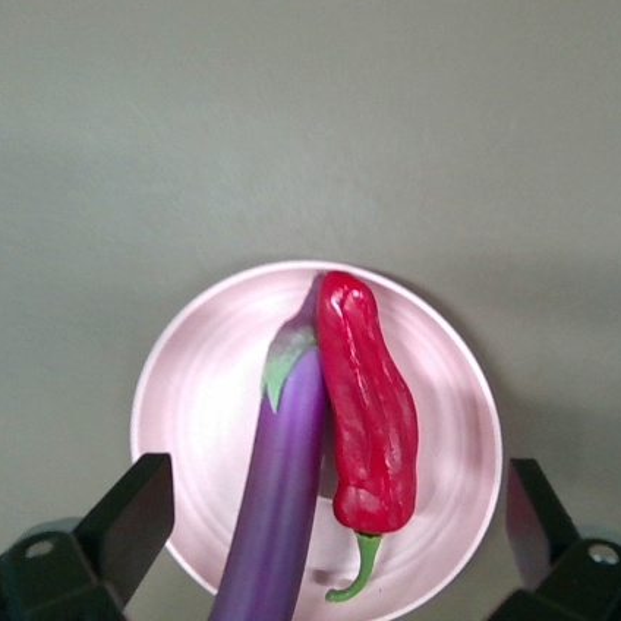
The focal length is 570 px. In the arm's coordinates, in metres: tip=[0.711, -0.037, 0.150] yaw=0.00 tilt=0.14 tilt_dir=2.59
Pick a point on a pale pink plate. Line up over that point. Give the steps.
Pale pink plate: pixel (202, 402)
Where the gripper would land: (383, 399)
Offset right in the picture: about -0.108 m
Offset up in the picture: about -0.011 m
Picture right, in the arm's axes = (cos(yaw), sin(yaw)) = (cos(0.00), sin(0.00)) = (1.000, 0.000)
Picture up, in the arm's axes = (-sin(yaw), cos(yaw)) = (0.000, 1.000)
Move = offset right * picture right + offset up * picture up = -0.108 * (1.000, 0.000) + (-0.011) * (0.000, 1.000) = (-0.108, -0.011) m
New position = tip + move = (0.711, -0.037) + (-0.108, -0.011) = (0.603, -0.048) m
Length of the move = sqrt((-0.108)^2 + (-0.011)^2) = 0.109 m
Lined up already (within 0.02 m)? 0.109 >= 0.02, so no
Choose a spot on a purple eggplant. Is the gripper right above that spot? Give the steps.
Purple eggplant: pixel (281, 489)
Where the gripper would land: (383, 399)
Offset right in the picture: about -0.049 m
Offset up in the picture: about -0.043 m
Picture right, in the arm's axes = (cos(yaw), sin(yaw)) = (cos(0.00), sin(0.00)) = (1.000, 0.000)
Picture up, in the arm's axes = (-sin(yaw), cos(yaw)) = (0.000, 1.000)
Move = offset right * picture right + offset up * picture up = -0.049 * (1.000, 0.000) + (-0.043) * (0.000, 1.000) = (-0.049, -0.043) m
New position = tip + move = (0.711, -0.037) + (-0.049, -0.043) = (0.662, -0.080) m
Length of the move = sqrt((-0.049)^2 + (-0.043)^2) = 0.065 m
Lined up (within 0.02 m)? 0.065 >= 0.02, so no
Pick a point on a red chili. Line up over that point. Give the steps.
Red chili: pixel (365, 407)
Where the gripper would land: (383, 399)
Offset right in the picture: about -0.009 m
Offset up in the picture: about -0.004 m
Picture right, in the arm's axes = (cos(yaw), sin(yaw)) = (cos(0.00), sin(0.00)) = (1.000, 0.000)
Picture up, in the arm's axes = (-sin(yaw), cos(yaw)) = (0.000, 1.000)
Move = offset right * picture right + offset up * picture up = -0.009 * (1.000, 0.000) + (-0.004) * (0.000, 1.000) = (-0.009, -0.004) m
New position = tip + move = (0.711, -0.037) + (-0.009, -0.004) = (0.702, -0.041) m
Length of the move = sqrt((-0.009)^2 + (-0.004)^2) = 0.010 m
Lined up already (within 0.02 m)? 0.010 < 0.02, so yes
